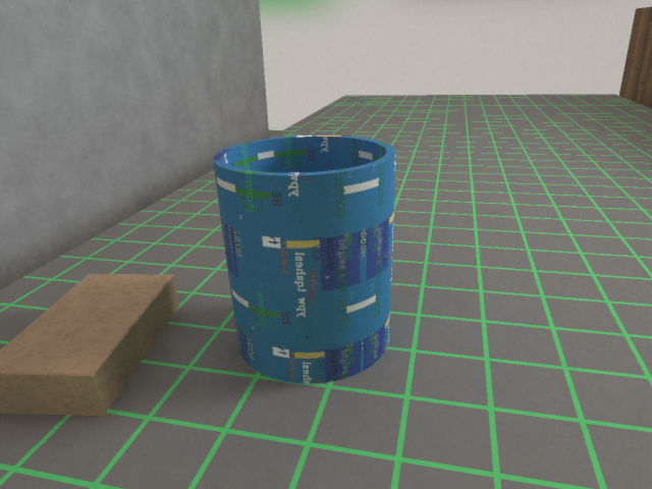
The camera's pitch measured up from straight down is 67°.
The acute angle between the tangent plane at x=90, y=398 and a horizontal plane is 90°.
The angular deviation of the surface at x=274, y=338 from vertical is 1°.
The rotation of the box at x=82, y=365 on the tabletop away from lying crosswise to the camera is 86°.
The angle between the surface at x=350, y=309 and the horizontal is 89°.
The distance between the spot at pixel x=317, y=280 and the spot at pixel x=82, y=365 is 12.2 cm.
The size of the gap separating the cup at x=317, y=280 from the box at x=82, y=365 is 5.0 cm.
